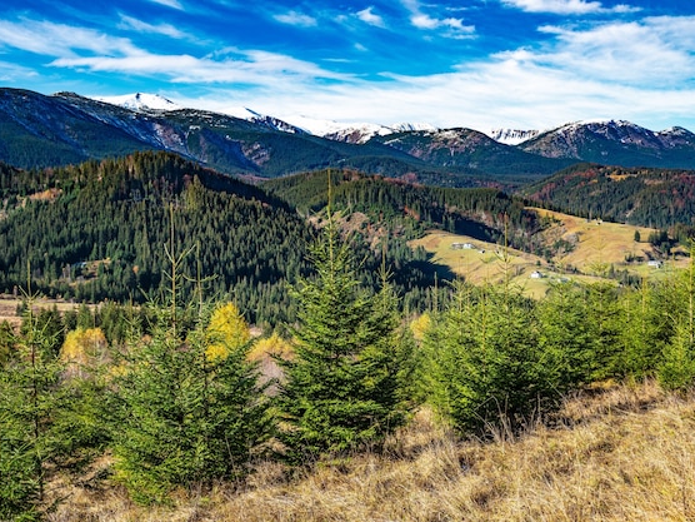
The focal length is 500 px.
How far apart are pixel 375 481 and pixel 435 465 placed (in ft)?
5.11

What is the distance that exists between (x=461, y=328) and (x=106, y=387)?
14.8 m

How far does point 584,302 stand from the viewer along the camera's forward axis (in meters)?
27.9

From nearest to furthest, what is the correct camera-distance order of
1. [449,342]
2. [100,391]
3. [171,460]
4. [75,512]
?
1. [171,460]
2. [75,512]
3. [449,342]
4. [100,391]

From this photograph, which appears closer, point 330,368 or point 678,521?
point 678,521

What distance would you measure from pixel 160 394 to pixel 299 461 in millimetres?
4173

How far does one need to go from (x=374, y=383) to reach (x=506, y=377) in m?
4.18

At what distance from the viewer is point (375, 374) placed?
14.7m

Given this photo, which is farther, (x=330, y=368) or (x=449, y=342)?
(x=449, y=342)

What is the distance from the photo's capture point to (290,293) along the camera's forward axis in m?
15.3

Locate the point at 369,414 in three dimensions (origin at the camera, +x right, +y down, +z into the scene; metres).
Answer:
(0.63, 4.40, 14.18)

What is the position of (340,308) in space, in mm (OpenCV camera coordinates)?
(-204, 1442, 14997)

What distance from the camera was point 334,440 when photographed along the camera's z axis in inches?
550

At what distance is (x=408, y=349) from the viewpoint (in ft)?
103

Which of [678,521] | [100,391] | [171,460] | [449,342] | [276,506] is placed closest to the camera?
[678,521]

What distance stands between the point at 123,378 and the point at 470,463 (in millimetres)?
11755

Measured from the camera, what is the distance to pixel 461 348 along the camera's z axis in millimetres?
16387

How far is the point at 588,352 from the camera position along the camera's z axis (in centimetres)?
2293

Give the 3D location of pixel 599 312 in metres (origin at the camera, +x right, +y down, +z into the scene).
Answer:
(14.51, 2.97, 28.34)

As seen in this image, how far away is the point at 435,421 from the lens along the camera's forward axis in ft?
58.3

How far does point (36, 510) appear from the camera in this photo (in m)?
13.7

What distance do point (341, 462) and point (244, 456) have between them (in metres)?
2.78

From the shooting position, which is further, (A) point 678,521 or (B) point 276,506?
(B) point 276,506
